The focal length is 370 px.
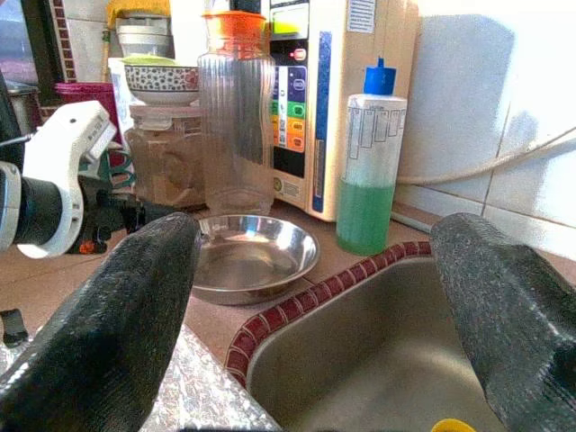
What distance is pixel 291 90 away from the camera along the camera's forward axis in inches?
16.92

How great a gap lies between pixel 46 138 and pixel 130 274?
25.4 cm

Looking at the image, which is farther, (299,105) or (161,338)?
(299,105)

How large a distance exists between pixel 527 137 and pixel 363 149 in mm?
211

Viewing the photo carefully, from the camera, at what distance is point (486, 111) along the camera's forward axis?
17.43 inches

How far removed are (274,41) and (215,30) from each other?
0.07 metres

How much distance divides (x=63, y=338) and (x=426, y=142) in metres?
0.52

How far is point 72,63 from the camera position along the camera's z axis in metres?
0.76

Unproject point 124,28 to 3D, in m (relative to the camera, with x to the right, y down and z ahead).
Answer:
(-0.332, -0.372, 0.732)

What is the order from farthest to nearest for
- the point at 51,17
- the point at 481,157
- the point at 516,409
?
1. the point at 51,17
2. the point at 481,157
3. the point at 516,409

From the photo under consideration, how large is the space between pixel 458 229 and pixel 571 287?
1.07 inches

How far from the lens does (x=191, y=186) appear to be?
480 millimetres

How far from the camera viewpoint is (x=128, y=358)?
0.195ft

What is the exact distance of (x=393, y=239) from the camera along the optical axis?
44.1 cm

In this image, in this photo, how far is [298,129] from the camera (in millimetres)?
434

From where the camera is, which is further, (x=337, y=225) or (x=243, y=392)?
(x=337, y=225)

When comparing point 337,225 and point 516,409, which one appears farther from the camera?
point 337,225

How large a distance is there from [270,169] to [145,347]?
419mm

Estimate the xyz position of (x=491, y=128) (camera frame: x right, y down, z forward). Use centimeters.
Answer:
(25.1, -10.2, 44.1)

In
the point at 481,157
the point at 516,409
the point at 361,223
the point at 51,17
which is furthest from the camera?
the point at 51,17

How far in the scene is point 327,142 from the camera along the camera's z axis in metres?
0.41

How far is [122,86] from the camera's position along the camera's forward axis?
525mm

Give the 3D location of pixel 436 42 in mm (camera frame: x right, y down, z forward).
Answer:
(195, -220, 469)
